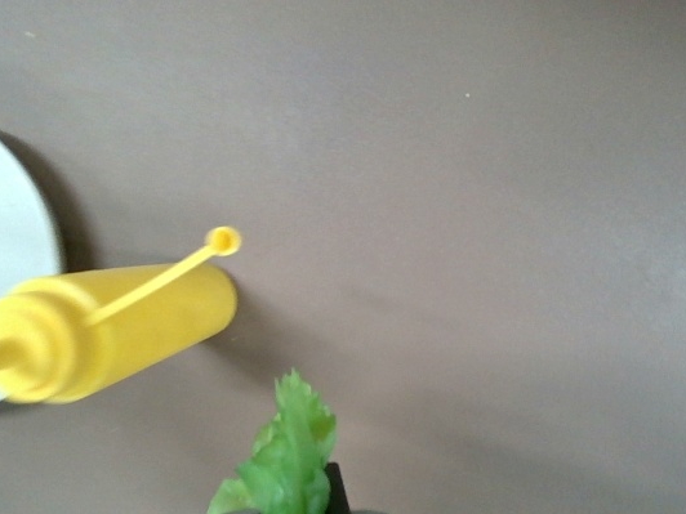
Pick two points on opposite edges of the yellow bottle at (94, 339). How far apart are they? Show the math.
True size ≈ 4.4 cm
Edges: (76, 273), (107, 385)
Size in the image = √((107 − 76)² + (385 − 273)²) = 116 px
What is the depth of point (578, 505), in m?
0.297
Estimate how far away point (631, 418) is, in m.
0.286
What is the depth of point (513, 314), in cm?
28.5
